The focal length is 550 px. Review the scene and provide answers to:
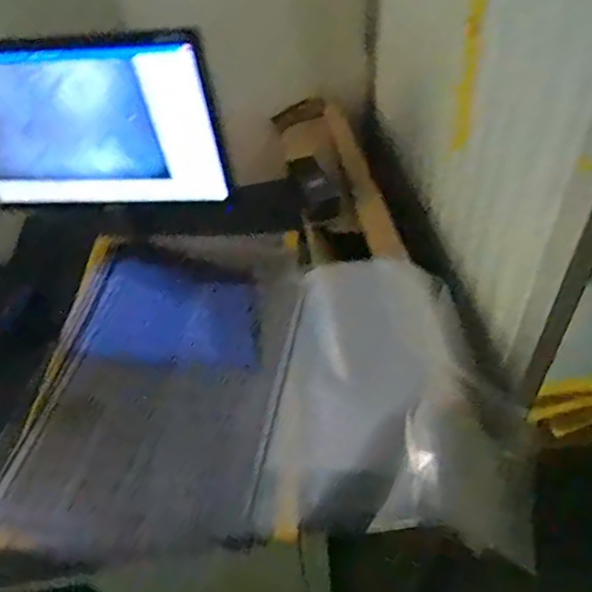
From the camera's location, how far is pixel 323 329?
0.79 metres

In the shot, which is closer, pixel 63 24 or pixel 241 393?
pixel 241 393

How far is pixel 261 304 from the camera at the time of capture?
2.887 feet

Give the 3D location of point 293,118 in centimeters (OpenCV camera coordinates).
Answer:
(-0.6, -41.1, 126.6)

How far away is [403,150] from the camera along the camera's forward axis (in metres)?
1.21

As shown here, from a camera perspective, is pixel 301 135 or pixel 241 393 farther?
pixel 301 135

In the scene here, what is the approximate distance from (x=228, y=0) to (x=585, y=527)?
4.095ft

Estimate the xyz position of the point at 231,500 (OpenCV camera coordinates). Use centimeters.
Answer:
(-8.1, 25.7, 68.5)

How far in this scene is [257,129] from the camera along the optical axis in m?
1.31

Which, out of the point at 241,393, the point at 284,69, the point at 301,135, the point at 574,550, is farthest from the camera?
the point at 284,69

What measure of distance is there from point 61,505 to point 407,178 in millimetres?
945

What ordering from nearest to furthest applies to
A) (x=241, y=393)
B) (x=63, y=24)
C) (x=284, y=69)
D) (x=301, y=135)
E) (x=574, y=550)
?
(x=574, y=550) < (x=241, y=393) < (x=63, y=24) < (x=301, y=135) < (x=284, y=69)

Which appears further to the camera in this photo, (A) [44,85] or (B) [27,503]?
(A) [44,85]

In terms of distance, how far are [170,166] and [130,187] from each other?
0.09 m

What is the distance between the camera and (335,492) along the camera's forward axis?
657mm

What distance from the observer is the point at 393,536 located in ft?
2.06

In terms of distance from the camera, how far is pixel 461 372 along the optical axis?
0.74m

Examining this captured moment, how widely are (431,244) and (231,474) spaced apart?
520 mm

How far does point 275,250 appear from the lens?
100.8 centimetres

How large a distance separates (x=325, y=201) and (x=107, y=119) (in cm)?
38.3

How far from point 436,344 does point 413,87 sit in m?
0.66

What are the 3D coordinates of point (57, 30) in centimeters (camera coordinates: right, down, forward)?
(-46.2, -51.5, 105.8)

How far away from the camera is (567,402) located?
961 millimetres
